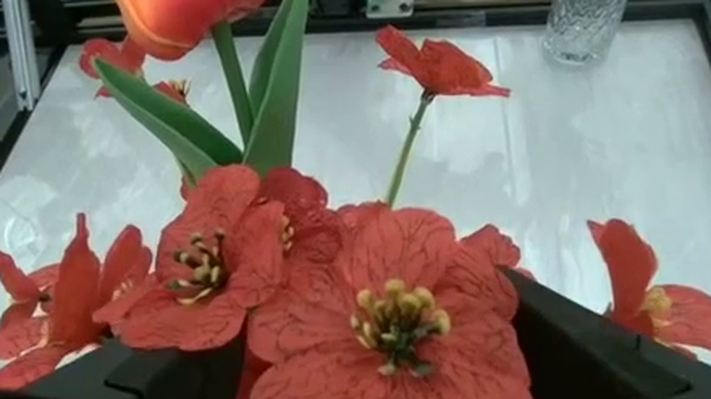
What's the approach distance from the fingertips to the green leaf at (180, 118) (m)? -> 0.036 meters more.
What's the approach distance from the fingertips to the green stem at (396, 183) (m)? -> 0.341 meters more.
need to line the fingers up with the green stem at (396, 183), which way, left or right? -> My answer: right.
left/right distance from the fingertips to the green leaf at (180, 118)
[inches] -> Roughly 1.8 inches to the left.
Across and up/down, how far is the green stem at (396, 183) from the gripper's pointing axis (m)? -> It's 0.056 meters to the right and 0.091 meters down.
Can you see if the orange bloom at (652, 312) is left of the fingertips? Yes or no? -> no
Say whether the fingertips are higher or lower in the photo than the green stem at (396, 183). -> In the photo, the fingertips appear lower than the green stem at (396, 183).
